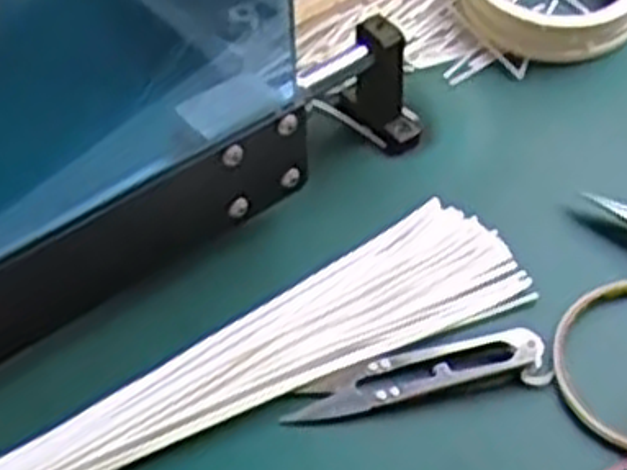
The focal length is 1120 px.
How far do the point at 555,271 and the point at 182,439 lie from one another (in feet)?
0.552

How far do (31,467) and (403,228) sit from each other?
17.4cm

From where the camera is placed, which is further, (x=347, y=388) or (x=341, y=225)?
(x=341, y=225)

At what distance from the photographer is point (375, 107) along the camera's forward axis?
515 millimetres

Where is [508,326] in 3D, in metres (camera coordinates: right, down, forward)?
(0.078, 0.037, 0.443)

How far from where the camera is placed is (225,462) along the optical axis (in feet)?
1.369

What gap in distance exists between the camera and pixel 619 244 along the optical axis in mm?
476

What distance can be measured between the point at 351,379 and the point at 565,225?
0.415ft

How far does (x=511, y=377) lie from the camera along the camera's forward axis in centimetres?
42.6

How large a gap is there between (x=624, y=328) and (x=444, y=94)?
0.153 meters

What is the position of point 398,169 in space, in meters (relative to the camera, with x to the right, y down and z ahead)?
(0.039, -0.030, 0.511)

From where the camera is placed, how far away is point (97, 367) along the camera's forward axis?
1.615 feet

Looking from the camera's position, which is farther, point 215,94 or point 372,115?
point 372,115

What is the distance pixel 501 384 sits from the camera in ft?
1.399

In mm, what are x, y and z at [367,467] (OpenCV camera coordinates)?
(20, 87, 413)

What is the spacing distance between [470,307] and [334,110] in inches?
5.06

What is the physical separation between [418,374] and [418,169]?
116mm

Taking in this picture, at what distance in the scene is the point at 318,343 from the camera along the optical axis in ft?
1.438

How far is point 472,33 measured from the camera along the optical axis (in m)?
0.566

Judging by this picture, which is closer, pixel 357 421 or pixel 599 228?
pixel 357 421

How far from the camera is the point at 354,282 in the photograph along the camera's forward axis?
45.6 centimetres
